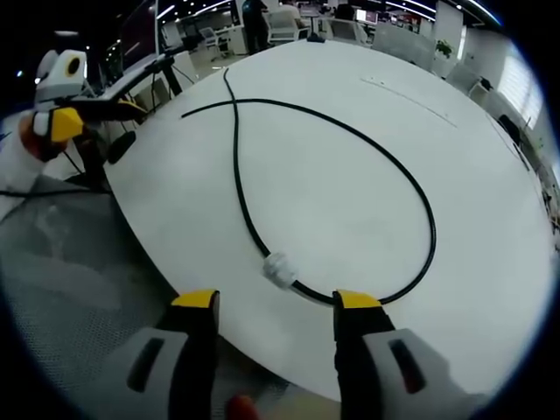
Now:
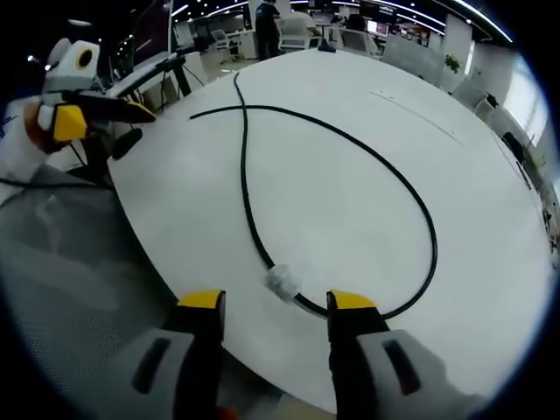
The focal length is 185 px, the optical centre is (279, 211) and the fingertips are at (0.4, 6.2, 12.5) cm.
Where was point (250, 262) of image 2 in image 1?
[246, 252]
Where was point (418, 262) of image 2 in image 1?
[416, 246]
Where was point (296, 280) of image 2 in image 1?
[292, 267]
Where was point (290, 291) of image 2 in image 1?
[287, 279]
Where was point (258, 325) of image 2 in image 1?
[257, 314]
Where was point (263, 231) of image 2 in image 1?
[258, 221]
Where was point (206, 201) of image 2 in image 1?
[201, 197]
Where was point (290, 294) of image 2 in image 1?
[286, 282]
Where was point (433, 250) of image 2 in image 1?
[432, 234]
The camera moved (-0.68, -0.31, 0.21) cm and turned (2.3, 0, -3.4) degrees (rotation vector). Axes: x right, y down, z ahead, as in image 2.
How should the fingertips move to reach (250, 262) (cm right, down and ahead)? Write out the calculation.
In image 1: (246, 252)
Lens distortion: small
Without the rotation = (246, 252) rotated by (-2.3, 0, 3.4) degrees = (243, 258)
Shift in x = 243 − 250 = -7 px, too small to triangulate
Depth by eye ≈ 17.6 cm
Right of the camera ≈ -2.9 cm
Down from the camera ≈ 5.0 cm
Offset = (right, down, depth) − fingertips = (-2.9, 5.0, 17.6) − (0.4, 6.2, 12.5) = (-3.3, -1.2, 5.1) cm
Between the fingers? no
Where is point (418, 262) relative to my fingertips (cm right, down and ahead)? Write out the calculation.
In image 1: (416, 246)
Lens distortion: too large to triangulate
Depth by eye ≈ 15.7 cm
Right of the camera ≈ 15.5 cm
Down from the camera ≈ 5.7 cm
Offset = (right, down, depth) − fingertips = (15.5, 5.7, 15.7) − (0.4, 6.2, 12.5) = (15.1, -0.5, 3.2) cm
Between the fingers? no
